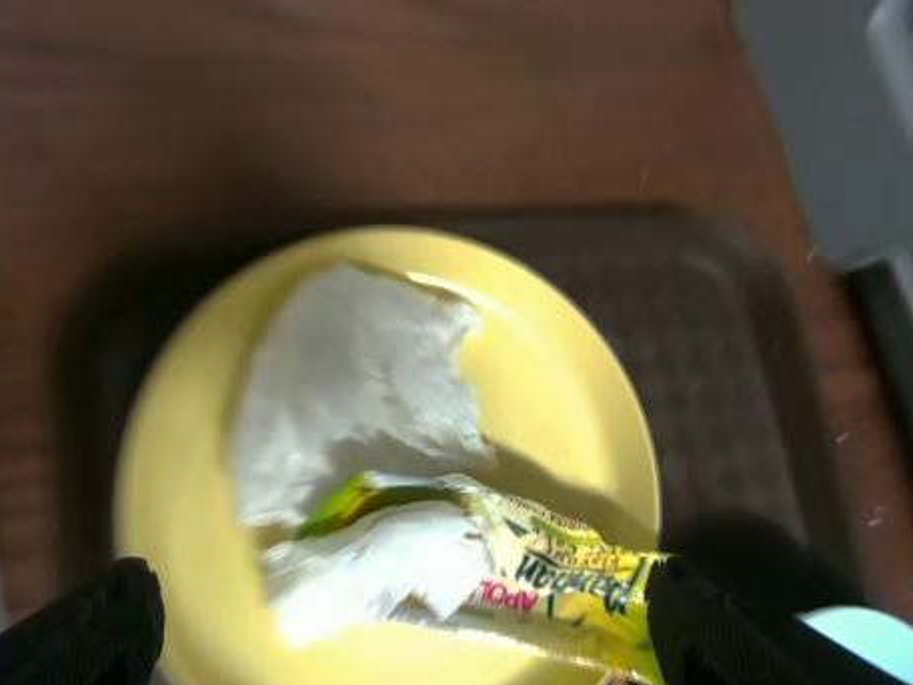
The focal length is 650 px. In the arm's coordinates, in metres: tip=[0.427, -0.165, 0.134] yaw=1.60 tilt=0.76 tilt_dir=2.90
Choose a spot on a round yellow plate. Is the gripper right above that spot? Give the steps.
Round yellow plate: pixel (563, 421)
Where the gripper would land: (310, 565)
Error right in the picture ≈ 0.099 m
Error up in the picture ≈ 0.053 m
Picture right, in the arm's axes = (cos(yaw), sin(yaw)) = (cos(1.60), sin(1.60)) = (-0.029, 1.000)
Picture up, in the arm's axes = (-sin(yaw), cos(yaw)) = (-1.000, -0.029)
Move = error right × picture right + error up × picture up = 0.099 × (-0.029, 1.000) + 0.053 × (-1.000, -0.029) = (-0.056, 0.097) m
New position = tip + move = (0.427, -0.165) + (-0.056, 0.097) = (0.371, -0.068) m
Length of the move = √((-0.056)² + 0.097²) = 0.112 m
Lined up (within 0.02 m)? 0.112 ≥ 0.02, so no
